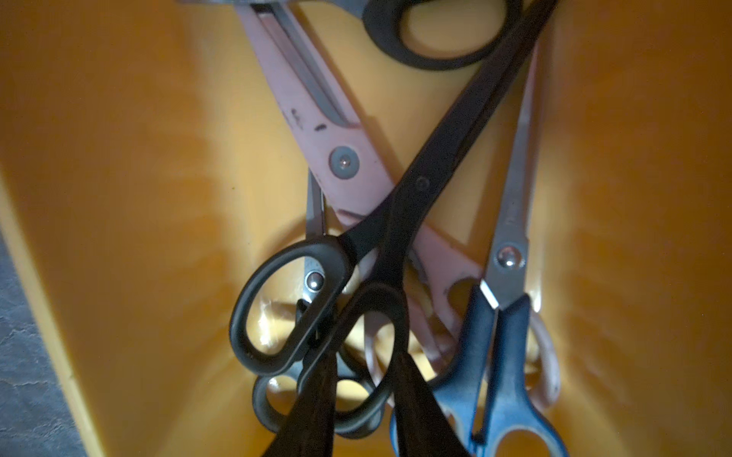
Prompt: Quick check: is the dark-handled scissors at (x=377, y=16) within 0.3 metres of the fingertips on the gripper, as the crow flies? Return a boolean.
Response: True

Prompt: On screen, is the dark-handled scissors at (x=377, y=16) positioned down or up compared with the heaped scissors at (x=384, y=230)?
Response: Up

Prompt: If we drive the gripper forward 0.04 metres, do the fingertips go past the point where they'd be even with the heaped scissors at (x=384, y=230)? Return a boolean.
Response: True

